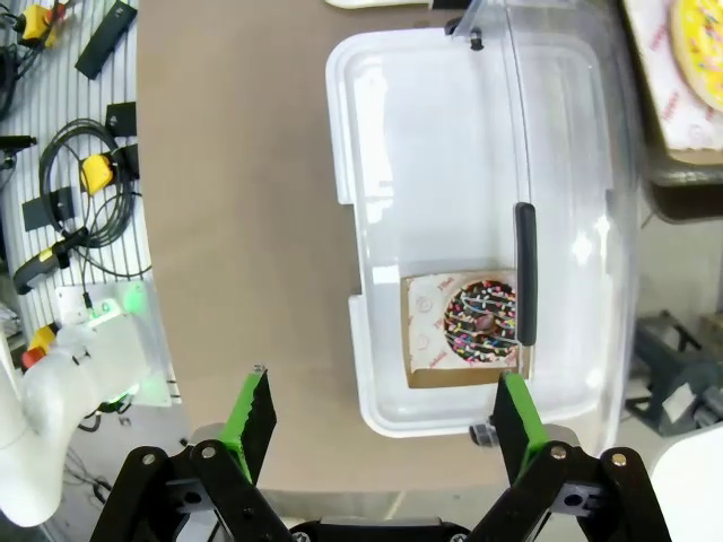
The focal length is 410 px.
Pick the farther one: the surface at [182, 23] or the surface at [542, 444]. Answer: surface at [182, 23]
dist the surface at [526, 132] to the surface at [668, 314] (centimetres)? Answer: 140.7
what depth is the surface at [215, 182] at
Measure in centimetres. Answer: 44.6
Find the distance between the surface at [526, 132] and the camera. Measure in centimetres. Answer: 40.0
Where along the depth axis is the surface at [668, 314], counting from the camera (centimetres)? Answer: 130.4
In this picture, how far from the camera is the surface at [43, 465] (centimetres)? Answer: 35.1
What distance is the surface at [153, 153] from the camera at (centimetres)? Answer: 44.4
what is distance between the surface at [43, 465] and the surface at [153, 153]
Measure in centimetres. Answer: 41.6
